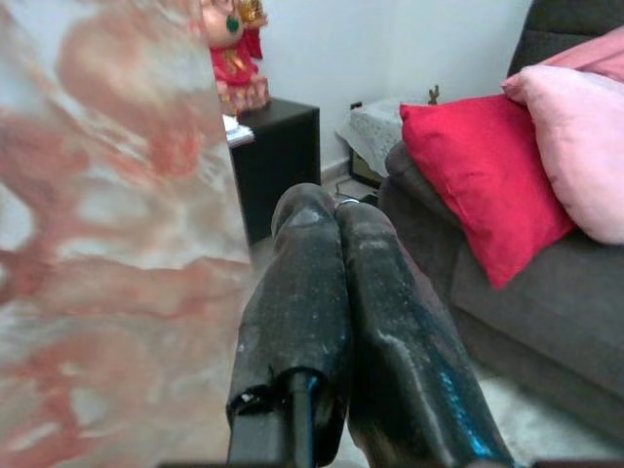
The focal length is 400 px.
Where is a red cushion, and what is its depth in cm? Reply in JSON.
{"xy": [482, 177], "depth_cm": 69.9}
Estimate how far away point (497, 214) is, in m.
0.68
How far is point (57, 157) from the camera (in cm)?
19.4
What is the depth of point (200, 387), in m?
0.32
